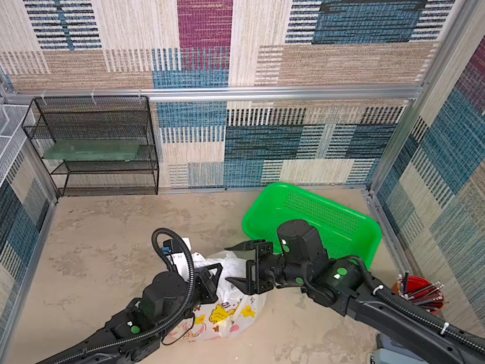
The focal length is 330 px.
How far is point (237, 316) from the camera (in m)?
0.822
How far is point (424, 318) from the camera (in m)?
0.473
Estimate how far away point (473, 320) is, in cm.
82.8
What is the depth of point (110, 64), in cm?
90.3
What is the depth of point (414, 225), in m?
1.053
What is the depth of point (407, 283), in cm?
83.8
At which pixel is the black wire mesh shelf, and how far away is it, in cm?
(96, 145), 108.9 cm
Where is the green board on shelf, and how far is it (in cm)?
(87, 149), 97.7 cm
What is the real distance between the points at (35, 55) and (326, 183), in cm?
102.9
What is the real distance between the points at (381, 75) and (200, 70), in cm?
51.1
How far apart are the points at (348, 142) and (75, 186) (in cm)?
98.1
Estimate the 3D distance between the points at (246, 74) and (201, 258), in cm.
54.8
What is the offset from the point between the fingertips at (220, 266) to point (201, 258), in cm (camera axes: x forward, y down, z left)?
-1.5, -2.0, 4.2
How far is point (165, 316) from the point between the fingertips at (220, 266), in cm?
21.3
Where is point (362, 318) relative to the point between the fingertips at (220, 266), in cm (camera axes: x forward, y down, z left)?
-21.9, 5.3, -21.1
